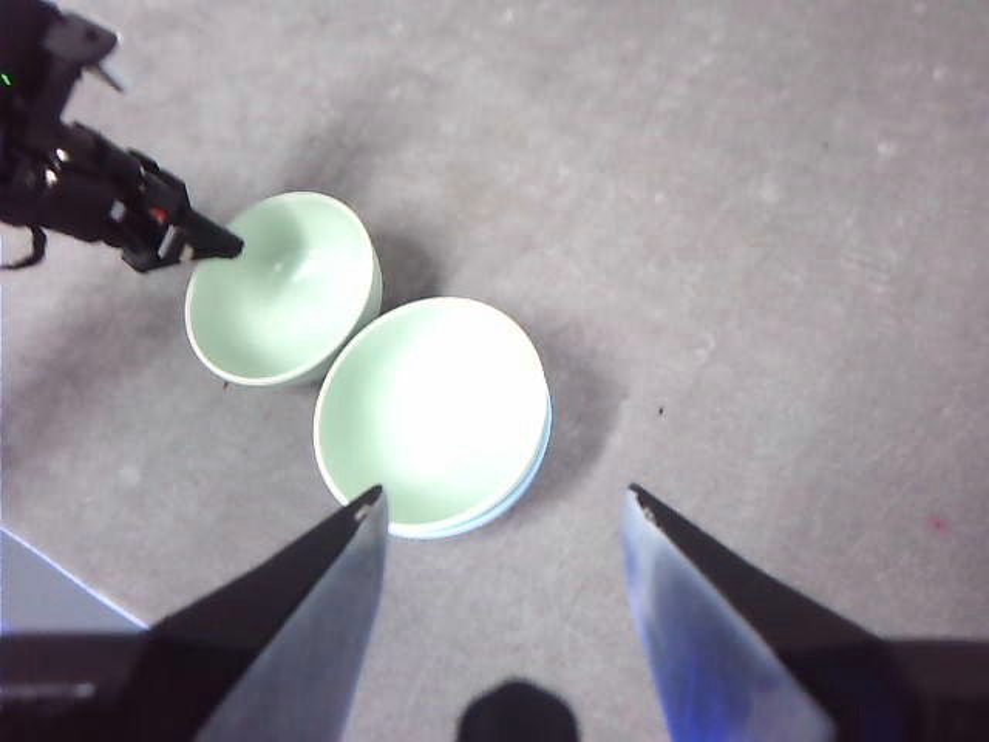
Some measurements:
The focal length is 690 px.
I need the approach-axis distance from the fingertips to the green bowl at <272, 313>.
Roughly 36.3 cm ahead of the tips.

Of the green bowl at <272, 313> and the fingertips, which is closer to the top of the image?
The green bowl at <272, 313> is nearer the top of the image than the fingertips.

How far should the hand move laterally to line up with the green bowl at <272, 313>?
My estimate is 16.6 cm to the left.

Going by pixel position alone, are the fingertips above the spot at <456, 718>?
Yes.

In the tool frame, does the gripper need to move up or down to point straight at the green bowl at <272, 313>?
Shift down.

